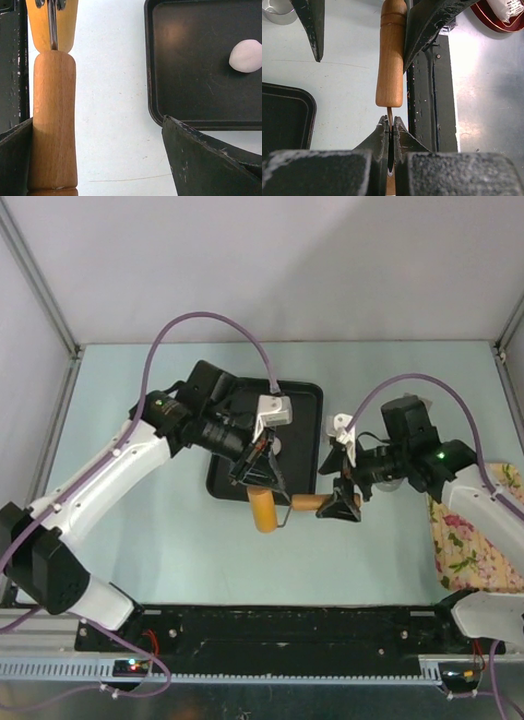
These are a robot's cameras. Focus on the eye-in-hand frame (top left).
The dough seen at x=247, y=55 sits 26.4 centimetres from the gripper's fingertips.
